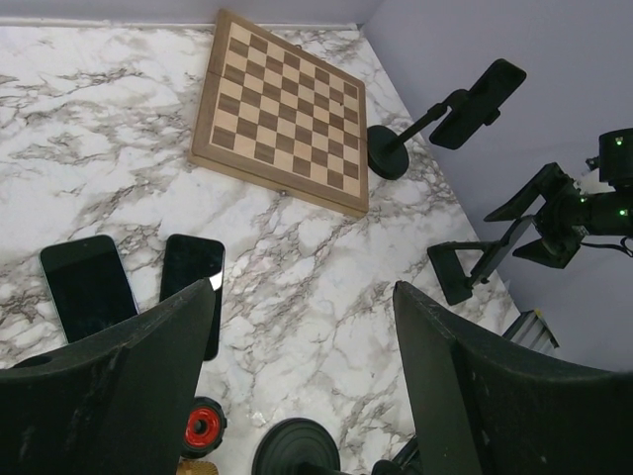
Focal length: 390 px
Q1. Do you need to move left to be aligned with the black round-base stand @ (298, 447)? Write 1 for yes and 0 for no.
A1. 1

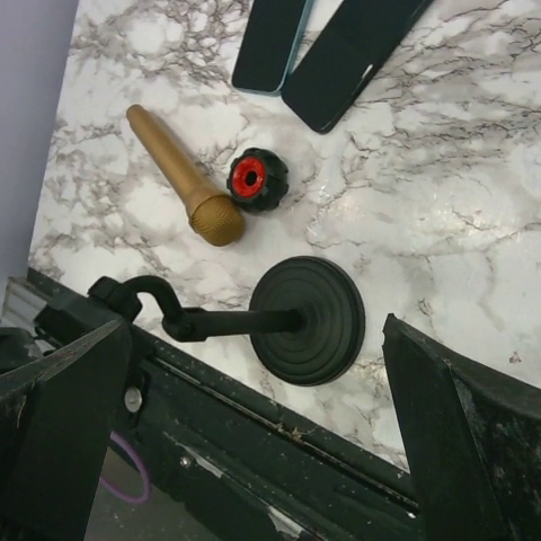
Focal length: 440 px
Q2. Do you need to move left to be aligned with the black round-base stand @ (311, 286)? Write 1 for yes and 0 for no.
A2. 0

